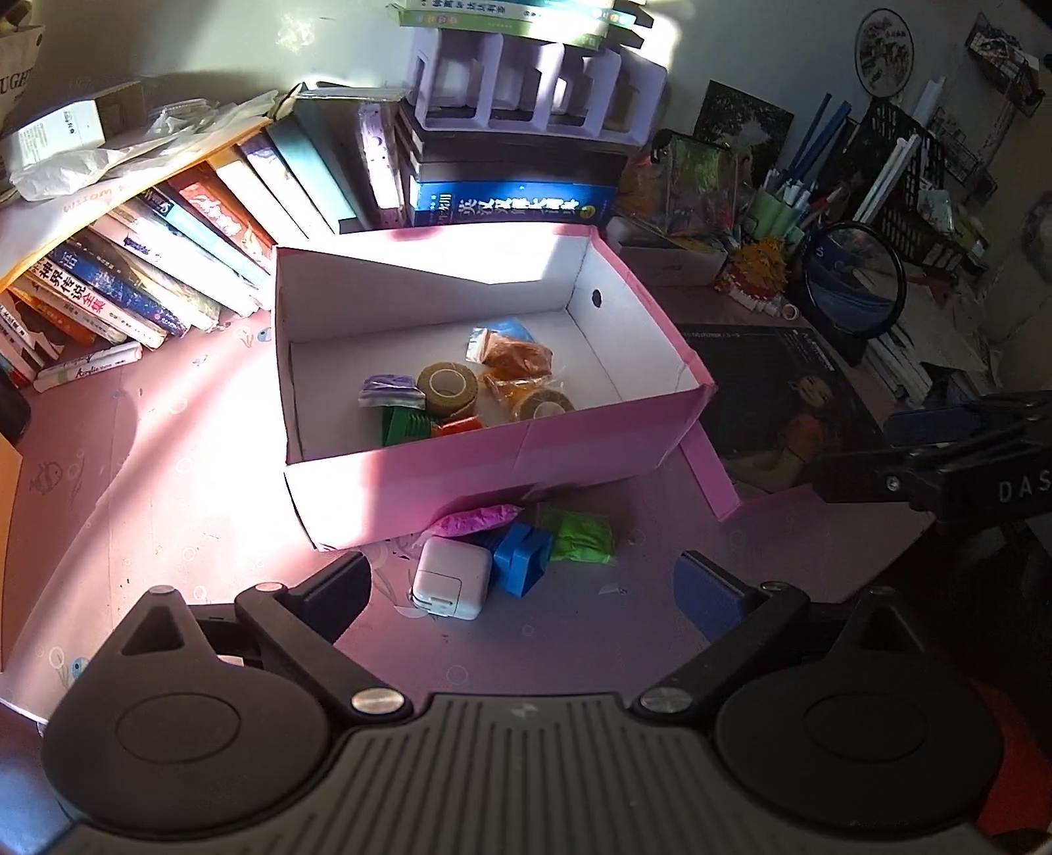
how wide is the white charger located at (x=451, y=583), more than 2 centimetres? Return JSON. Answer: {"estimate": true}
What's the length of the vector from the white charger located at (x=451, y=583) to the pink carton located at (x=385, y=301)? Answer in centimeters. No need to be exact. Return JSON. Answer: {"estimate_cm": 25}
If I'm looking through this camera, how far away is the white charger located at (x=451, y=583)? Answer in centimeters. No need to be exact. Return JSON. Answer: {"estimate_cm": 29}
